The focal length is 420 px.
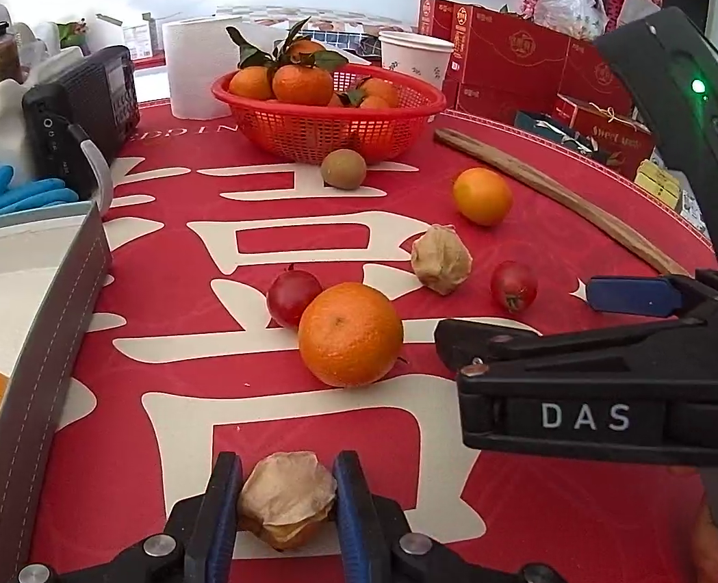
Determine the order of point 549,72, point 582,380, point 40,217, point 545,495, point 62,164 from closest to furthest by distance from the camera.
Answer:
point 582,380 < point 545,495 < point 40,217 < point 62,164 < point 549,72

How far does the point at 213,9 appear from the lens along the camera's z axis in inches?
54.97

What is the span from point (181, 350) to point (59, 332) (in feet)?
0.161

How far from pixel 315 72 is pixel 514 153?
0.685 ft

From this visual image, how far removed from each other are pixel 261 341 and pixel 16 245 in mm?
142

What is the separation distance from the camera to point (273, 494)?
92 millimetres

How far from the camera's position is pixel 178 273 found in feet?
0.610

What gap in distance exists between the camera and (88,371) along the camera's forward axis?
0.454 feet

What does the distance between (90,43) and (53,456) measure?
6.317 ft

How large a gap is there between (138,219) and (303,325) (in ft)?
0.473

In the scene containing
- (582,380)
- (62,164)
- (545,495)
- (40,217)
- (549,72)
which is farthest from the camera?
(549,72)

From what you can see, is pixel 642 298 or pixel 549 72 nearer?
pixel 642 298

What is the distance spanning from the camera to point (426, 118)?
273 millimetres

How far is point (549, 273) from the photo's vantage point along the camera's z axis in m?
0.224

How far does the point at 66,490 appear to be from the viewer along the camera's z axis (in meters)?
0.101

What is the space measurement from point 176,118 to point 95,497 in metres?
0.366

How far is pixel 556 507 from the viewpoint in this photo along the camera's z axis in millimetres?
122

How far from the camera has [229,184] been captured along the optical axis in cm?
25.5

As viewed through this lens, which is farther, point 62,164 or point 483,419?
point 62,164

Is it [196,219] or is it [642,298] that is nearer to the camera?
[642,298]

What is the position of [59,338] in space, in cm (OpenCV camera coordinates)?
(-10.8, 1.4, 12.5)

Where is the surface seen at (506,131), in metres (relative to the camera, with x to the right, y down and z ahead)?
(0.165, -0.178, 0.422)

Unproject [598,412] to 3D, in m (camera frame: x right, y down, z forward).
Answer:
(0.059, 0.026, 0.087)
